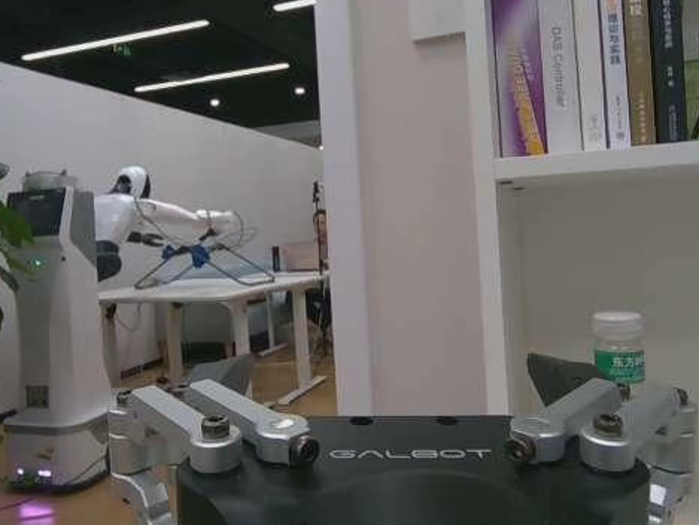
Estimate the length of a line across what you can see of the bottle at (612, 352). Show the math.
Real size ≈ 3.9 cm
Edge pixels: (593, 353), (642, 351)
Size in the image = √((642 - 593)² + (353 - 351)²) = 49 px
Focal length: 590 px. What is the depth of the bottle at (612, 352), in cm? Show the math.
Depth = focal length · real size / size in the image = 590 · 3.9 / 49 = 47.0 cm
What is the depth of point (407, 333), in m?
0.787
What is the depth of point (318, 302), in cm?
484.0
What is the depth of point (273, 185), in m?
5.914
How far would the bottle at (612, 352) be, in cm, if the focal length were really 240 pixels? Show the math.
Depth = focal length · real size / size in the image = 240 · 3.9 / 49 = 19.1 cm
